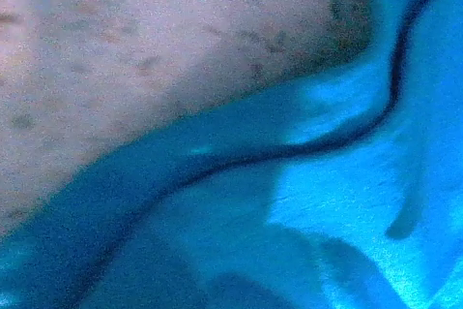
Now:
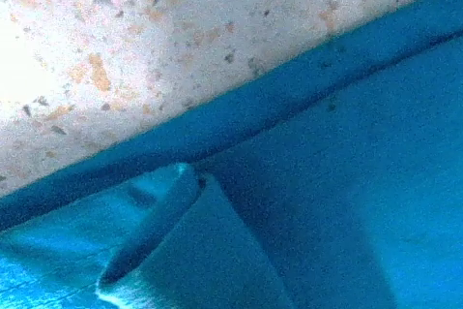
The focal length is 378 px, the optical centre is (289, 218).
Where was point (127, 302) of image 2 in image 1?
moved
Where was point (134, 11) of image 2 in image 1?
out of view
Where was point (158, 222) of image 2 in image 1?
moved
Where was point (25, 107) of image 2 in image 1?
out of view
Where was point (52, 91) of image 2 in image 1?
out of view
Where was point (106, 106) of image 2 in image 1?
out of view
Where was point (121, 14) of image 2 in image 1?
out of view
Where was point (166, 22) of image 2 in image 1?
out of view
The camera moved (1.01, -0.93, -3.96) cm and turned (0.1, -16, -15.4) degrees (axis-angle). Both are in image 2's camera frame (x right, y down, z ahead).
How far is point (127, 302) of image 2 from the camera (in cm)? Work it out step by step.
Match in image 1: it moved, so can't triangulate
Estimated depth ≈ 6.7 cm
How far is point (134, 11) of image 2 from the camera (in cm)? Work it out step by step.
Match in image 1: out of view, so can't triangulate
Estimated depth ≈ 7.4 cm
